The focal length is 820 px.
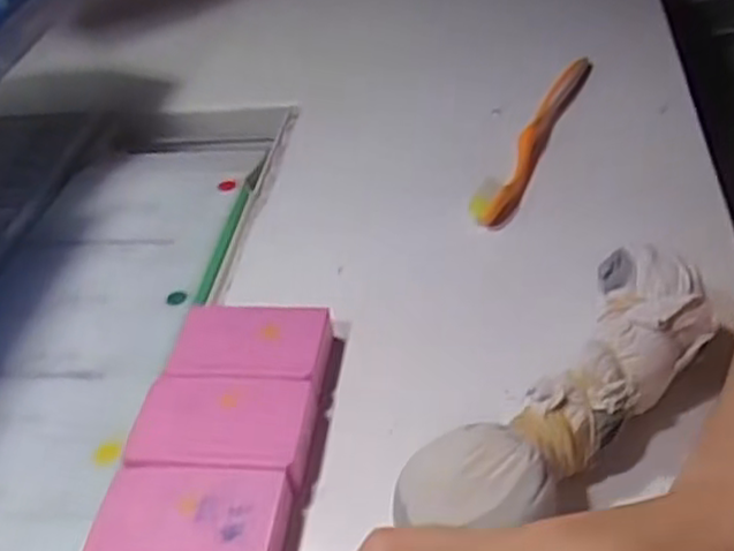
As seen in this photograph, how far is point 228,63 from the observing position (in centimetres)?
89.1

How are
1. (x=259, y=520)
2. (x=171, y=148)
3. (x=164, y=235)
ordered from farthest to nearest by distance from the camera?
(x=171, y=148)
(x=164, y=235)
(x=259, y=520)

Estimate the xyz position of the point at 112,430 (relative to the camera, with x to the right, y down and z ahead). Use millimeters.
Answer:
(-109, 66, 355)

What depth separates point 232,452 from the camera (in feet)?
1.057

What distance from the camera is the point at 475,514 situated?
27.1cm

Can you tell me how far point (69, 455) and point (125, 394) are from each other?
36 millimetres

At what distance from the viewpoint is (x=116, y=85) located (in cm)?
60.9

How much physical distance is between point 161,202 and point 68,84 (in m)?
0.197

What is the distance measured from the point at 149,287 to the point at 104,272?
0.033 meters

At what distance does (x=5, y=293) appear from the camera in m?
0.439

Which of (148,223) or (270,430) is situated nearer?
(270,430)

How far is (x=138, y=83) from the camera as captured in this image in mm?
609

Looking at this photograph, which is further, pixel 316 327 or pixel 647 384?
pixel 316 327

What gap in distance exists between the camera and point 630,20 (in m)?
0.874

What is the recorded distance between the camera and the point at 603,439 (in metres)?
0.302

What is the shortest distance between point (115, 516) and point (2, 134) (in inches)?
14.08

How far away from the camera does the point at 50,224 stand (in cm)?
48.0

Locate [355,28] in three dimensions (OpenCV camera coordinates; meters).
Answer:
(-0.012, -0.261, 0.870)

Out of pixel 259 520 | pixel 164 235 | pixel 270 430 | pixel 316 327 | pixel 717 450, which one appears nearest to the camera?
pixel 717 450

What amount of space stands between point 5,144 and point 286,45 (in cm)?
38.4

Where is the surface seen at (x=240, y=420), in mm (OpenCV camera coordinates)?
(-51, 58, 332)

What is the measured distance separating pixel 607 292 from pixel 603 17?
2.018ft
